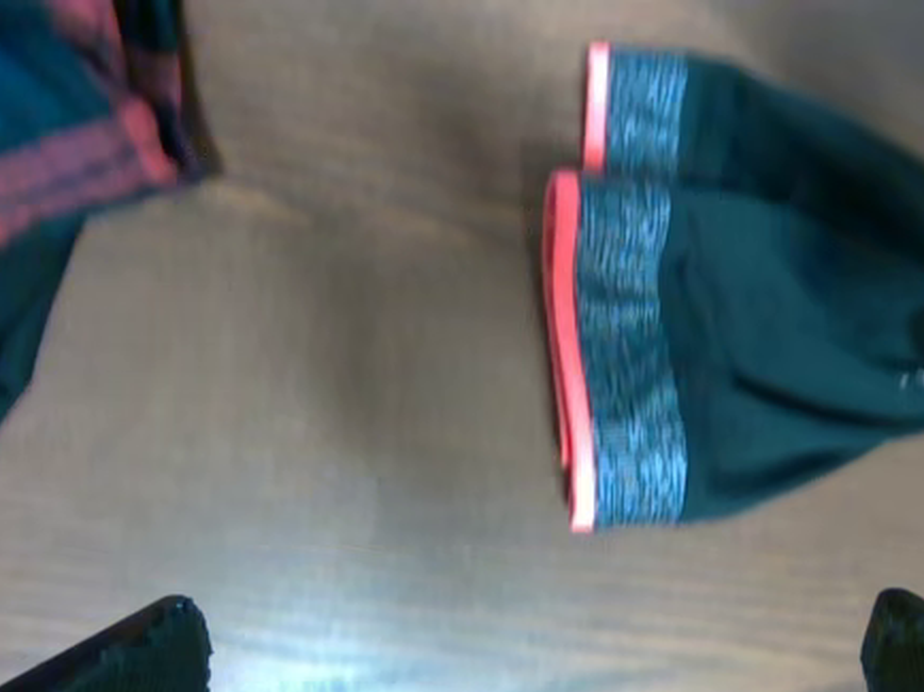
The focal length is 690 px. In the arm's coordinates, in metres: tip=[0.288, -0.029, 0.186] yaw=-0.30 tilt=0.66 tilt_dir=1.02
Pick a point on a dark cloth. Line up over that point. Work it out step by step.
Dark cloth: pixel (13, 113)
Spot straight below the gripper: (429, 549)
Offset right in the image ≈ -0.137 m
Offset up in the image ≈ 0.136 m
Image right, in the arm's axes = (cos(yaw), sin(yaw)) = (cos(-0.30), sin(-0.30)) = (0.955, -0.296)
Image up, in the arm's axes = (-sin(yaw), cos(yaw)) = (0.296, 0.955)
Move = offset right × image right + offset up × image up = -0.137 × (0.955, -0.296) + 0.136 × (0.296, 0.955) = (-0.091, 0.170) m
New position = tip + move = (0.288, -0.029) + (-0.091, 0.170) = (0.197, 0.141) m
Distance to move = √((-0.091)² + 0.170²) = 0.193 m
Lined up to begin with (within 0.02 m)? 0.193 ≥ 0.02, so no
